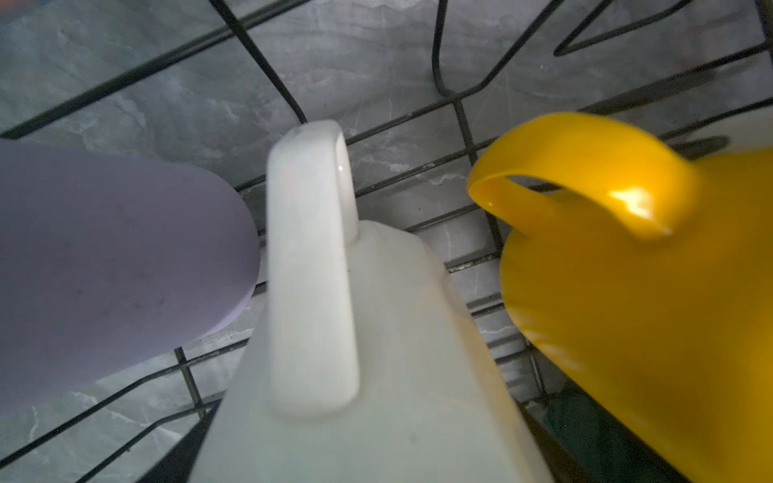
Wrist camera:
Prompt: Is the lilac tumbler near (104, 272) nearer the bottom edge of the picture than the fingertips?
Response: no

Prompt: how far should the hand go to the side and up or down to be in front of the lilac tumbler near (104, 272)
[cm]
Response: left by 7.1, up by 4.9

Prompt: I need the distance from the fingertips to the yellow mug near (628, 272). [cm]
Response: 8.2

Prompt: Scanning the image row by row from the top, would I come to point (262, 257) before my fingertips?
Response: yes

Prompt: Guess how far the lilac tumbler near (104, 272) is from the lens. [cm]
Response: 7.2

